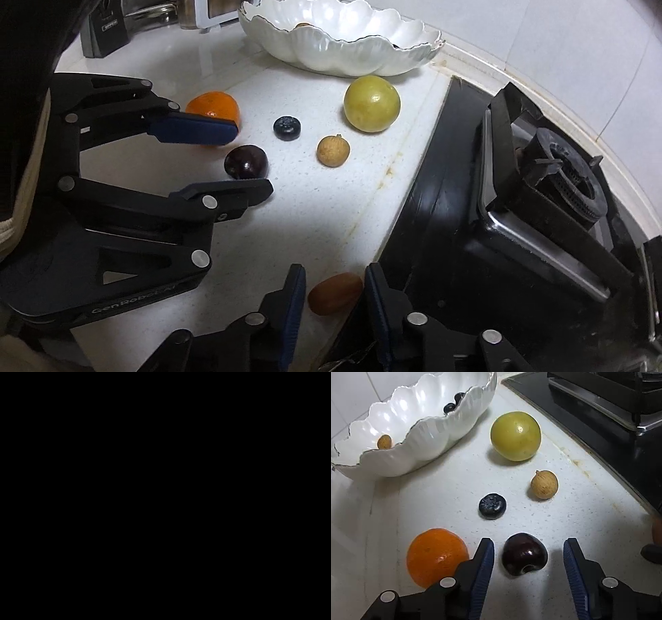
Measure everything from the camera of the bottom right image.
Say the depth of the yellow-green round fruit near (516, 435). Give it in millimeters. 178 mm
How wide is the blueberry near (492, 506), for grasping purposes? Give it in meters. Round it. 0.02 m
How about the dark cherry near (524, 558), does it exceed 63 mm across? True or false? false
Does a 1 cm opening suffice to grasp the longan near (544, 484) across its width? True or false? false
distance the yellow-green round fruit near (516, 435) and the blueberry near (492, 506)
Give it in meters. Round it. 0.07 m
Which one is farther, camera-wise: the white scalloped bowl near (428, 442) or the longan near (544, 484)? the white scalloped bowl
